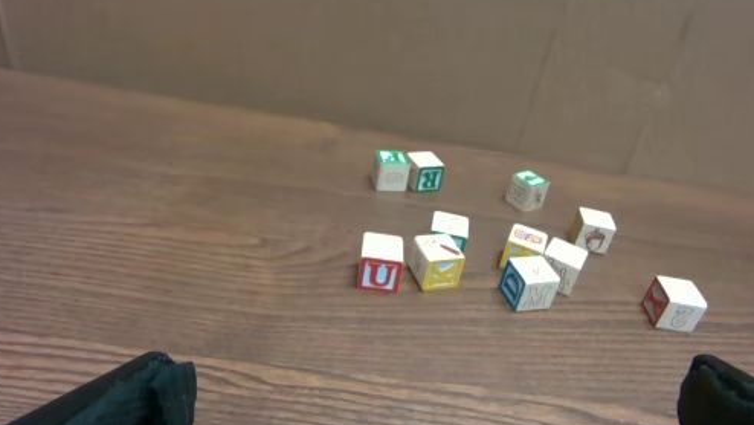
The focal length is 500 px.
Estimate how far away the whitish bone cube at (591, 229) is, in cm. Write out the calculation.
Actual size ≈ 3.6 cm
Opposite edges: (574, 222), (613, 238)
Size in pixels = √((613 - 574)² + (238 - 222)²) = 42 px
Depth = focal length · actual size / size in pixels = 500 · 3.6 / 42 = 42.9 cm
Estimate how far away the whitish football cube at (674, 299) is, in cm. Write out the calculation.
Actual size ≈ 4.0 cm
Opposite edges: (670, 330), (678, 278)
Size in pixels = √((678 - 670)² + (330 - 278)²) = 53 px
Depth = focal length · actual size / size in pixels = 500 · 4.0 / 53 = 37.7 cm
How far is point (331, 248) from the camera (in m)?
0.397
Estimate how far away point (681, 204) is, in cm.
59.3
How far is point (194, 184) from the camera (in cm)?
44.0
